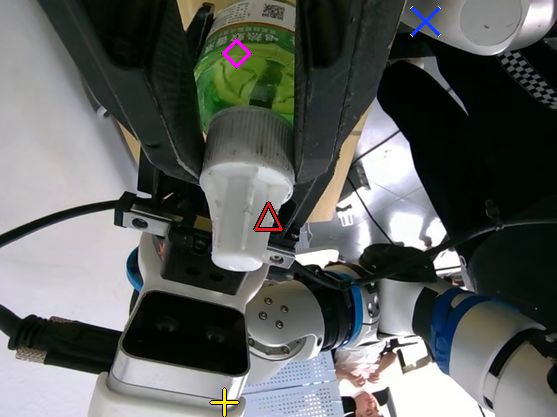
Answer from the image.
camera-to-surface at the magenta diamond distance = 105 millimeters
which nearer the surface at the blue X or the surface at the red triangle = the surface at the red triangle
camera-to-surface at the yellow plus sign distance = 104 millimeters
